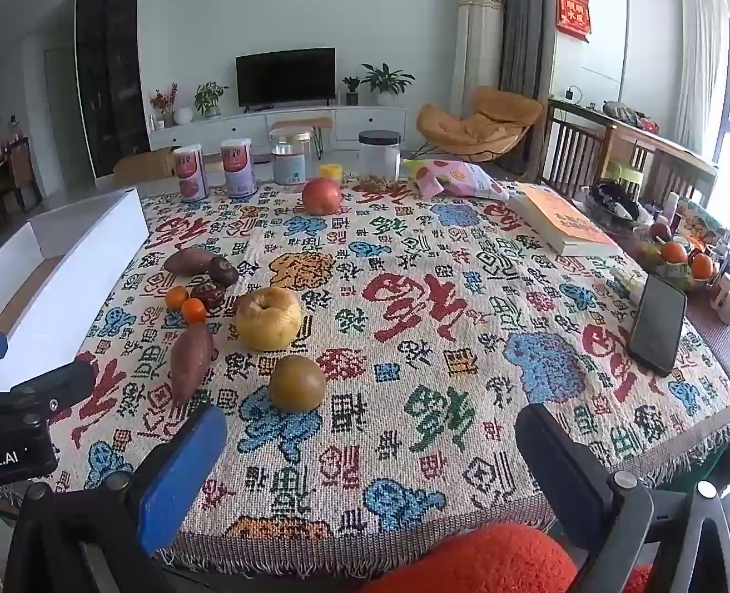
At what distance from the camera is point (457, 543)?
17.7 centimetres

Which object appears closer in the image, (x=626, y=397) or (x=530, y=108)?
(x=626, y=397)

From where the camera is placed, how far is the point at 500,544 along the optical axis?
16.0 centimetres

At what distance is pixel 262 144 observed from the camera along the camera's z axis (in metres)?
2.713

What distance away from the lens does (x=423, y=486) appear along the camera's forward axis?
22.9 centimetres

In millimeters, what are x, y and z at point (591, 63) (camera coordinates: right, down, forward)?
(1730, -1825, 1741)

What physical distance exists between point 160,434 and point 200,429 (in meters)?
0.224

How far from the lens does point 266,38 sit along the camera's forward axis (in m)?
2.257

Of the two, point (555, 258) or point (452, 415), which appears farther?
point (555, 258)

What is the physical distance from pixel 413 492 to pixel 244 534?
0.131m

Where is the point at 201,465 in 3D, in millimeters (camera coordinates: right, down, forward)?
(-50, 51, 87)

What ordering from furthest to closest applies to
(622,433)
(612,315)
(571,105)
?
(571,105) > (612,315) > (622,433)

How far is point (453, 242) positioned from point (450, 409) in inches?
11.99

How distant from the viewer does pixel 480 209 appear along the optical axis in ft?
2.040

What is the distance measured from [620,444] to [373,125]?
2.958 meters

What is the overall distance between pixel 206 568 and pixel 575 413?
1.152ft

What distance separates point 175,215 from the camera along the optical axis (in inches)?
23.87

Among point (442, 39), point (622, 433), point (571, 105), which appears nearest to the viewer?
point (622, 433)

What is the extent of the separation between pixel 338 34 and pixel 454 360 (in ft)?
10.028

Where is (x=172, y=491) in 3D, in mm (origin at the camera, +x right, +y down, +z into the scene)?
(-51, 50, 68)

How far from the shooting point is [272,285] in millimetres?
424

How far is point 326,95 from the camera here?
8.580 ft

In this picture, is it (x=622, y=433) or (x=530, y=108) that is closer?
(x=622, y=433)
